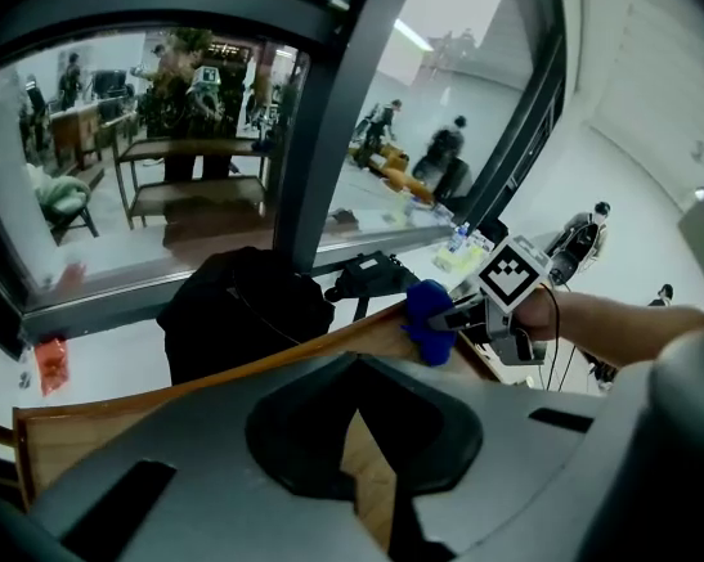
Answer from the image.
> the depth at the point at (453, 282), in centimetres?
Estimated at 110.6 cm.
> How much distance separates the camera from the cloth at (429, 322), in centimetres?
The camera is 29.8 cm from the cloth at (429, 322).
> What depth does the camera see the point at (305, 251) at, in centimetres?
I'd say 50.4 cm.
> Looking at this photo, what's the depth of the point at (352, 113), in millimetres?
Its depth is about 289 mm.
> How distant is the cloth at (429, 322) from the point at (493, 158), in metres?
1.755 m
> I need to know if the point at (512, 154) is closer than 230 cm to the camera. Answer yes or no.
yes
